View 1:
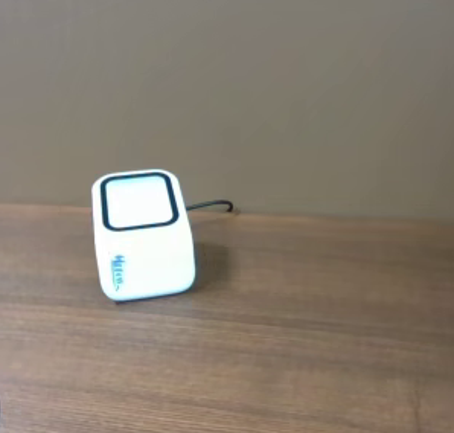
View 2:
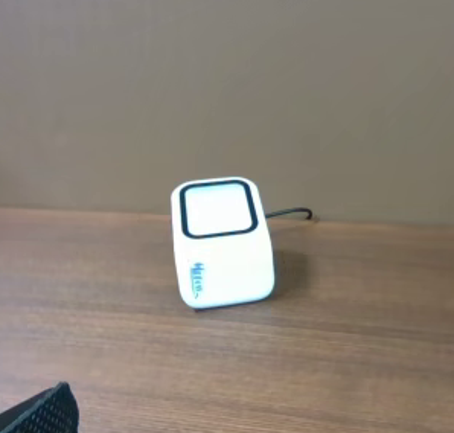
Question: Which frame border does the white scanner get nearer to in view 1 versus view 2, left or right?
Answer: Left

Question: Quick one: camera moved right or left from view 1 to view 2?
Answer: Left

